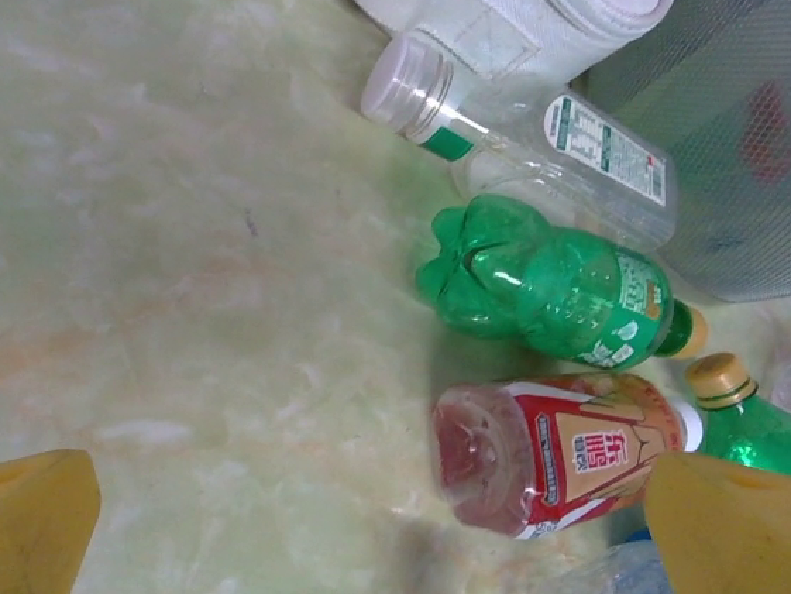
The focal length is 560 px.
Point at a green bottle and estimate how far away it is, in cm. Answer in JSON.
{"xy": [578, 297], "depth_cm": 22.9}
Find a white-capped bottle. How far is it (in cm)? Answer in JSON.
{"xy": [547, 151], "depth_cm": 24.6}
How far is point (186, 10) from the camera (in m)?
0.239
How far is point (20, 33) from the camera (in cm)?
20.2
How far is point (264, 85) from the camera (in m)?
0.248
